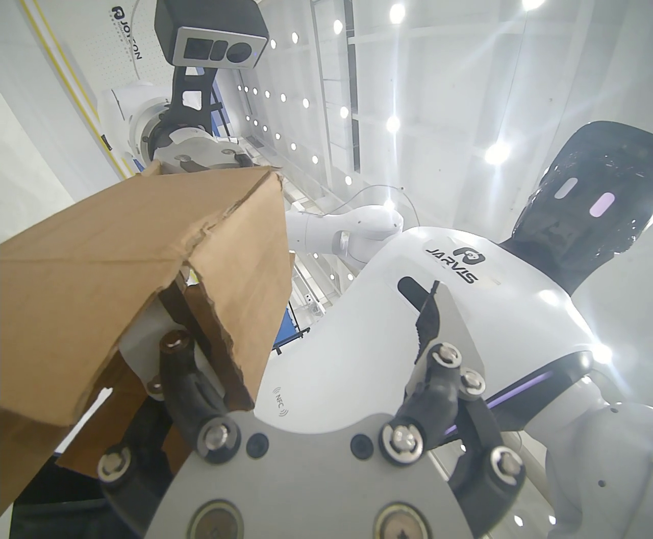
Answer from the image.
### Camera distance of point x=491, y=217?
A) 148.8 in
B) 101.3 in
A

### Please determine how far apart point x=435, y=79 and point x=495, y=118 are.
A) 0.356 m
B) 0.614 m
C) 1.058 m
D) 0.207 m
C

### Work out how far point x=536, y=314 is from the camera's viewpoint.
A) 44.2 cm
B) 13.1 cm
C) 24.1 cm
C

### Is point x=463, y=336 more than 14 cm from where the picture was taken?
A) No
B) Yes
A

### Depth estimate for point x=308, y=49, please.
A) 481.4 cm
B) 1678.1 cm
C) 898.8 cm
A

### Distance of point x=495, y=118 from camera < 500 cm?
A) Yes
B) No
A

